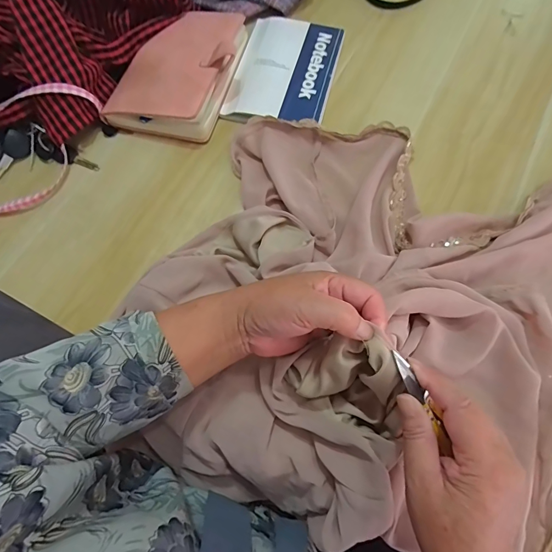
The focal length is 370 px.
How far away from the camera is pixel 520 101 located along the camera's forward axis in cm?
49.6

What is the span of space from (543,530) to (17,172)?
2.246ft

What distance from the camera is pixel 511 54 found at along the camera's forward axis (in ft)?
1.750

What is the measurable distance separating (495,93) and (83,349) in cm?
58.7

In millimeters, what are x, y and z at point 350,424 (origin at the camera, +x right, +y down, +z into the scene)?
(61, 122, 301)

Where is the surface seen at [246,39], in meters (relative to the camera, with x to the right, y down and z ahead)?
(-0.044, -0.351, 0.545)

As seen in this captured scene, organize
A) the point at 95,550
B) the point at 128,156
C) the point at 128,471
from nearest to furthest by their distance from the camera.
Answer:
the point at 95,550, the point at 128,471, the point at 128,156

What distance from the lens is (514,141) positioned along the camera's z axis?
0.471m

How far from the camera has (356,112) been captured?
0.507 metres

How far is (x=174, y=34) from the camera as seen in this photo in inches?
20.18

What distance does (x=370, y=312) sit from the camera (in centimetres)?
26.6

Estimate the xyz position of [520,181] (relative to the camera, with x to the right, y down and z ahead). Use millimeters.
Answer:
(298, -115, 449)

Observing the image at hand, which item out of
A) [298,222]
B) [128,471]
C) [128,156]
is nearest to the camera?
[128,471]

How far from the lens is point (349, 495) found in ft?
0.979

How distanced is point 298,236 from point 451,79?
34.5 centimetres

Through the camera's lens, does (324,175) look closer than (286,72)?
Yes

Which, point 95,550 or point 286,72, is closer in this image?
point 95,550

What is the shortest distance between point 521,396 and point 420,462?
0.165 meters

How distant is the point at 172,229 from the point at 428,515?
0.372 m

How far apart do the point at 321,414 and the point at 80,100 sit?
1.543 feet

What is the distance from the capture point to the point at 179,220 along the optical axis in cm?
45.0

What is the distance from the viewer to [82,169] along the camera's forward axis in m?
0.483

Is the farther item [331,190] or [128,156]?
[128,156]
